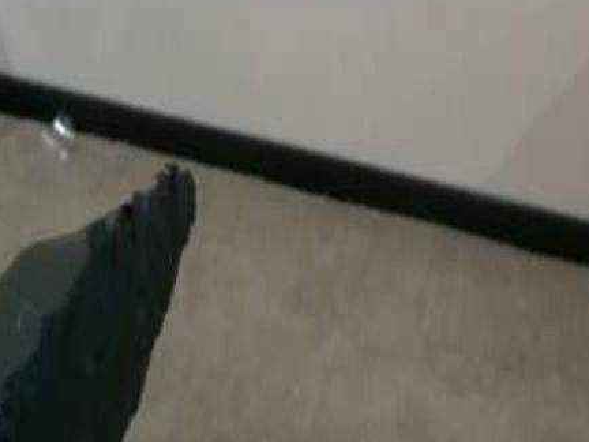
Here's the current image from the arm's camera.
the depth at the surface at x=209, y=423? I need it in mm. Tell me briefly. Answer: Along the camera's viewing axis, the surface at x=209, y=423 is 666 millimetres out.
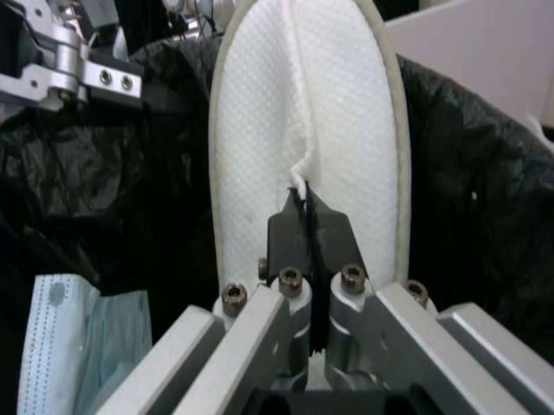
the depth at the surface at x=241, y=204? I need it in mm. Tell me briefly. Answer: Along the camera's viewing axis, the surface at x=241, y=204 is 178 millimetres out.
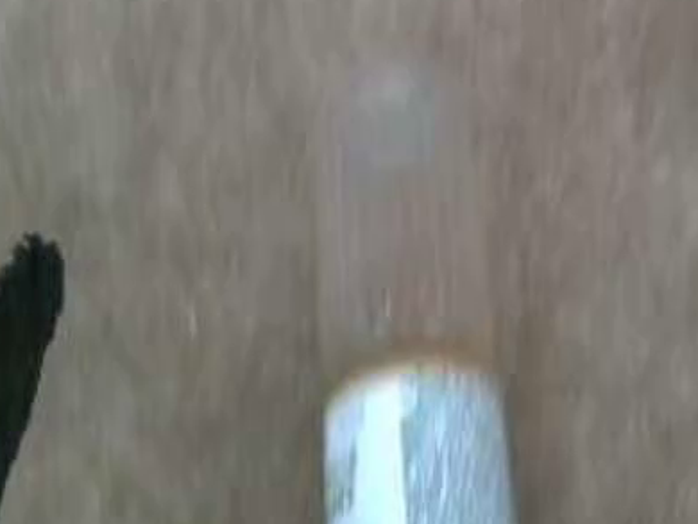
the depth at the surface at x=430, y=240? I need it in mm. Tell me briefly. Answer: Along the camera's viewing axis, the surface at x=430, y=240 is 263 millimetres out.
